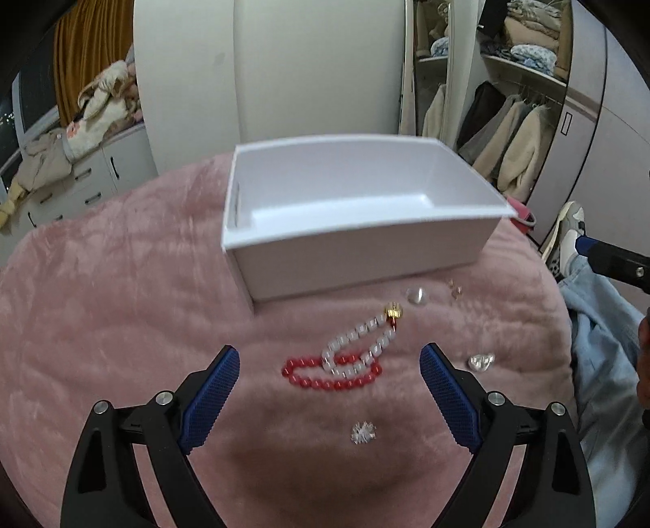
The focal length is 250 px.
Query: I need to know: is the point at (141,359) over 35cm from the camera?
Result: no
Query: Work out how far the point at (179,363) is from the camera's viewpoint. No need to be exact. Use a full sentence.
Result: Seen from the camera, the point at (179,363) lies at a depth of 20cm.
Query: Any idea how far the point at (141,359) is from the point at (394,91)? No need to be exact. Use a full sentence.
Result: From the point at (141,359) to the point at (394,91) it is 147cm.
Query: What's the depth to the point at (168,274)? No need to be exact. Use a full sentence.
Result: The depth of the point at (168,274) is 26cm.
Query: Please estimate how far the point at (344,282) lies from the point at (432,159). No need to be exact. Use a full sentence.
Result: distance from the point at (344,282) to the point at (432,159) is roughly 24cm
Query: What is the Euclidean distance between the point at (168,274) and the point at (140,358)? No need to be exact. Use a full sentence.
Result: Taking depth into account, the point at (168,274) and the point at (140,358) are 11cm apart.
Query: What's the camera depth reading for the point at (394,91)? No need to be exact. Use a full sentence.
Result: The picture puts the point at (394,91) at a depth of 102cm.
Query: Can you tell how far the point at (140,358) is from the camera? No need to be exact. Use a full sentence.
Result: In this image, the depth of the point at (140,358) is roughly 19cm.
